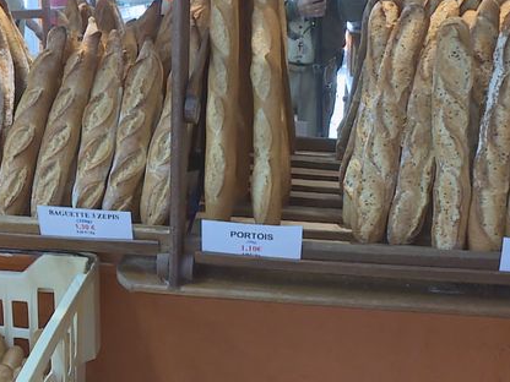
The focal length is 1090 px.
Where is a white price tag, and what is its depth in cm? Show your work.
Position in the image: (251, 239)
Edges: (201, 235), (302, 243)
Span in pixels = √((302 − 201)² + (243 − 235)²) = 101 px
Physical span ≈ 18.8 cm
Distance from the camera = focal length × physical span ÷ span in pixels = 1090 × 18.8 ÷ 101 = 202.9 cm
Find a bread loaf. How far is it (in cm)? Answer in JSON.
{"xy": [222, 66], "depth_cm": 204.6}
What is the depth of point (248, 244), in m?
2.045
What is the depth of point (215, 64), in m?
2.055
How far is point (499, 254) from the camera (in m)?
1.994
